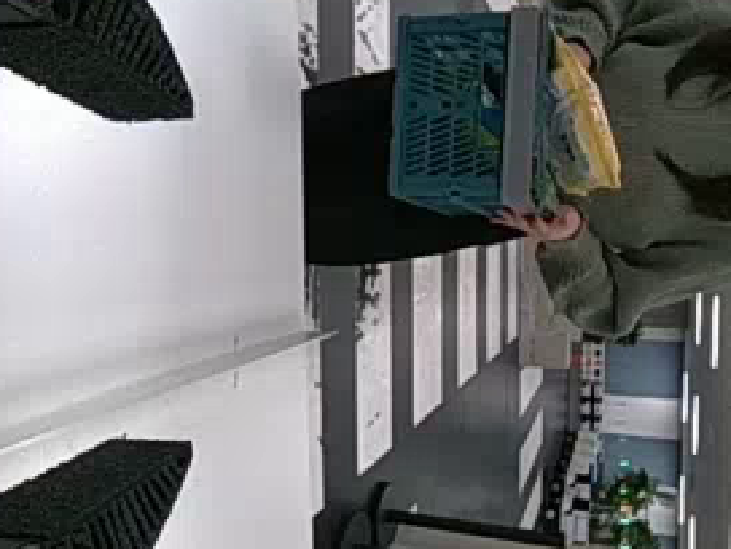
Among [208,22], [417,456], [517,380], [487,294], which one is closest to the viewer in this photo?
[208,22]

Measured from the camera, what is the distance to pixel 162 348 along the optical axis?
517mm

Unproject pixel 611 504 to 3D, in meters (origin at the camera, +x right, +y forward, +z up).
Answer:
(4.297, 9.825, -4.024)

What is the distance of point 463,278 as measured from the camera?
4.25 m

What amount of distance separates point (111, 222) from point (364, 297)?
2.23 metres

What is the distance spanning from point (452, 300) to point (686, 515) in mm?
10397

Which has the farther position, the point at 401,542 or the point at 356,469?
the point at 401,542

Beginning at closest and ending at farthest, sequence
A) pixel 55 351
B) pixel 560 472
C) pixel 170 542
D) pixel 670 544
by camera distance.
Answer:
1. pixel 55 351
2. pixel 170 542
3. pixel 560 472
4. pixel 670 544

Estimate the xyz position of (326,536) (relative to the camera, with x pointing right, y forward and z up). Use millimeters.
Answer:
(-157, 2394, -1079)

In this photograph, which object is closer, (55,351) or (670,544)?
(55,351)

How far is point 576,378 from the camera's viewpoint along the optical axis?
1339.8 cm

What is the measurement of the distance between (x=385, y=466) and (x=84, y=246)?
8.964ft

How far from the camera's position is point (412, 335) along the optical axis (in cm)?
329.8

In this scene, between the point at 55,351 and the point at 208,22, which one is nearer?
the point at 55,351

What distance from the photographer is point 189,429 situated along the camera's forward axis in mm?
535

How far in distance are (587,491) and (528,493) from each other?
103.01 inches

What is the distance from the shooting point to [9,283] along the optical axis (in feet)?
1.30

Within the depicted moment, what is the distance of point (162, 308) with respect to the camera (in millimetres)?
518

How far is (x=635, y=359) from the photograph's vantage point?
45.177 feet

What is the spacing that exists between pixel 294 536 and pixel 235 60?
1.777 ft

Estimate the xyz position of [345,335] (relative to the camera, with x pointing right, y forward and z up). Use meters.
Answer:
(-0.082, 2.517, -0.260)

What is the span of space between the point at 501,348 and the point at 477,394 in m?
1.02

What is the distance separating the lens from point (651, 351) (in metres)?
13.61
